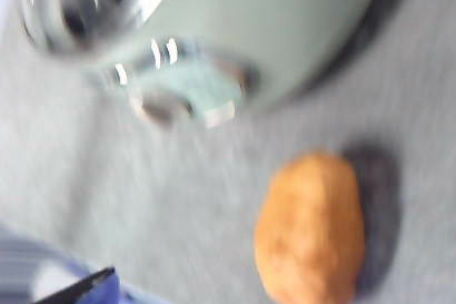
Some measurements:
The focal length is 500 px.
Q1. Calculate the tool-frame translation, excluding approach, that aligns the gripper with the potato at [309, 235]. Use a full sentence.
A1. The sideways and vertical offset from the gripper's axis to the potato at [309, 235] is 0.004 metres right and 0.050 metres down.

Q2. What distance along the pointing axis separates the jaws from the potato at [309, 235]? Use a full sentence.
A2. The forward distance from the fingertips along the gripper's pointing direction to the potato at [309, 235] is 0.124 metres.

